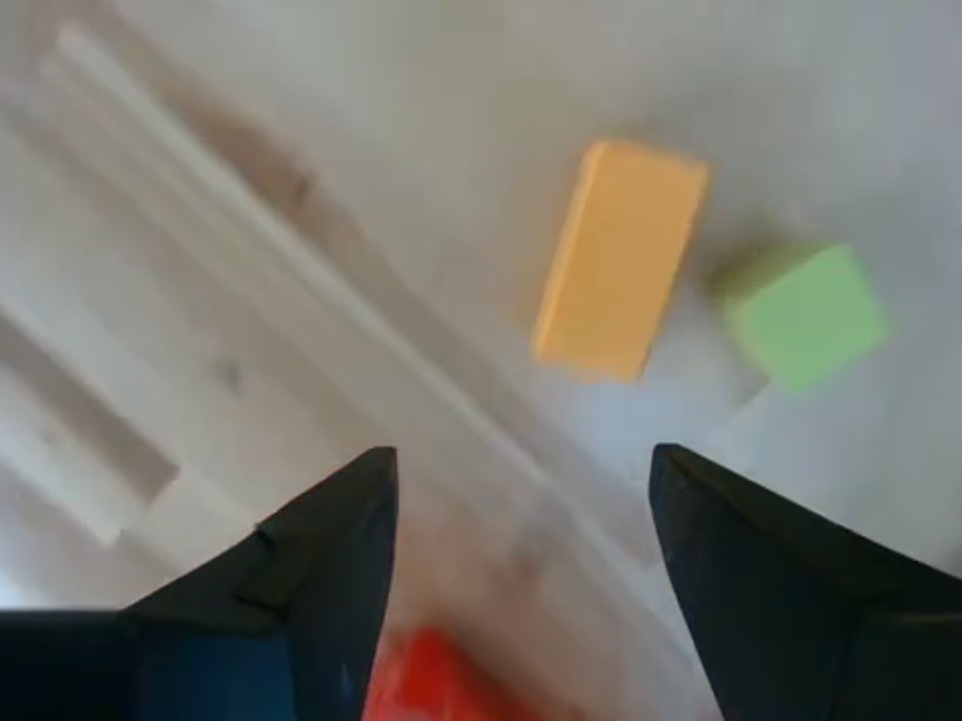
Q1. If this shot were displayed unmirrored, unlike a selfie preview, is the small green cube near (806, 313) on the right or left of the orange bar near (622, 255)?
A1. right

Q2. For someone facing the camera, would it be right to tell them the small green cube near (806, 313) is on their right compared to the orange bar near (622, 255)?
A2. no

